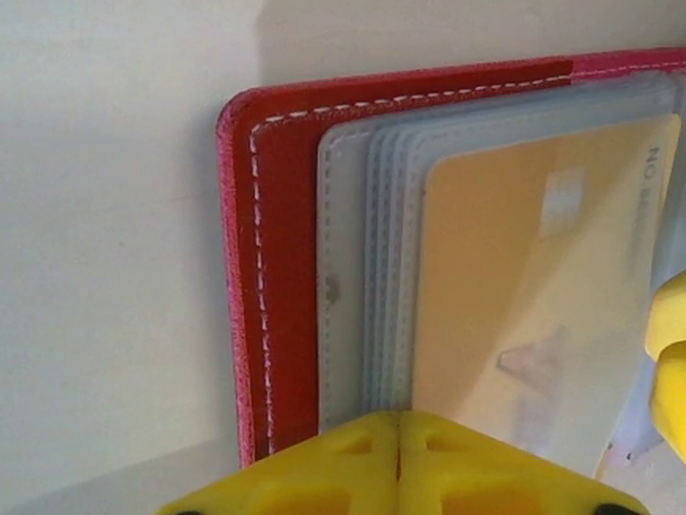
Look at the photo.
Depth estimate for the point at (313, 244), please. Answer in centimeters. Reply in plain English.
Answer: The point at (313, 244) appears at a camera distance of 7.7 centimeters.
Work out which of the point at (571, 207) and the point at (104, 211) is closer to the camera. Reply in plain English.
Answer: In this photo, of the point at (571, 207) and the point at (104, 211), the one closer to the camera is the point at (104, 211).
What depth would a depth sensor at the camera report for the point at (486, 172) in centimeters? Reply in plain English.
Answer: Measured from the camera, the point at (486, 172) is 8.0 centimeters away.
